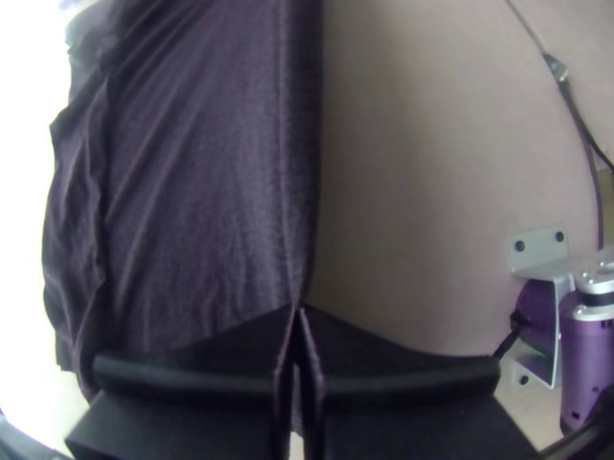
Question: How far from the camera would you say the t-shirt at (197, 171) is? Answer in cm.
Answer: 21.8 centimetres.

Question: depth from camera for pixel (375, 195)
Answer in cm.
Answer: 18.9 centimetres.

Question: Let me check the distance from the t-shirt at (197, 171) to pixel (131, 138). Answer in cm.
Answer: 9.4 centimetres.

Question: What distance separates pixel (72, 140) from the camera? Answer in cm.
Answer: 25.8 centimetres.

